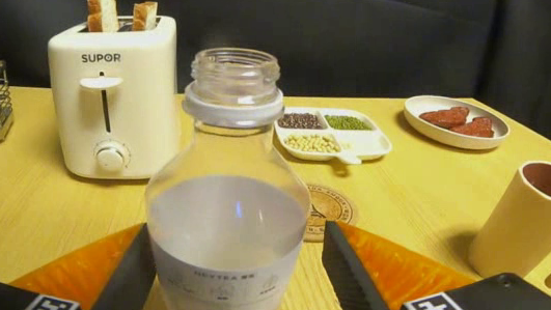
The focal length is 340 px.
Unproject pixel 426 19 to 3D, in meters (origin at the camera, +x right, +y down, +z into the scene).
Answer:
(0.417, -0.393, 0.778)

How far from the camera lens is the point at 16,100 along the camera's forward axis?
44.9 centimetres

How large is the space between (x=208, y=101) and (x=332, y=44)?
688 millimetres

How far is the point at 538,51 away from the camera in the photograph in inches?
32.60

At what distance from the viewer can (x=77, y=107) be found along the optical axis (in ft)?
0.844

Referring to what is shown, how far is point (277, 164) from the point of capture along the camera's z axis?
4.65 inches

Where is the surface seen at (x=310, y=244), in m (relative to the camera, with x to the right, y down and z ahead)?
(0.031, 0.088, 0.282)

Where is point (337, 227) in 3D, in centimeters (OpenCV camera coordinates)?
(2.8, 3.8, 15.0)

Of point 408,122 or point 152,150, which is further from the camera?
point 408,122

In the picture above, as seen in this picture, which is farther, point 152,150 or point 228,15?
point 228,15

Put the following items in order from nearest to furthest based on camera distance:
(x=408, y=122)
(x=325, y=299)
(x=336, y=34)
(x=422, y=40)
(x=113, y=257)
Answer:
(x=113, y=257), (x=325, y=299), (x=408, y=122), (x=336, y=34), (x=422, y=40)

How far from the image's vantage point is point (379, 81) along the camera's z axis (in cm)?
82.1

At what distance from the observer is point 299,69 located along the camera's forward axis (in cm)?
72.3

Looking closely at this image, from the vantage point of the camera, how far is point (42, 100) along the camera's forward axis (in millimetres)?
465

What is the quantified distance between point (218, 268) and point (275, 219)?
27mm

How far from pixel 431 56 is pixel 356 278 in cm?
91.5

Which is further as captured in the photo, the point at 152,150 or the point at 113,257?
the point at 152,150

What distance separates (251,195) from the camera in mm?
110

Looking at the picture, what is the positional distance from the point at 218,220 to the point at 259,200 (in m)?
0.015

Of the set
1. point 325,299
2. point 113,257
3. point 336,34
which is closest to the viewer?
point 113,257

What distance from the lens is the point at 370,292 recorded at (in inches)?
3.89

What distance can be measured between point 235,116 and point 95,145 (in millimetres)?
240

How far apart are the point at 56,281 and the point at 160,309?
0.130 m
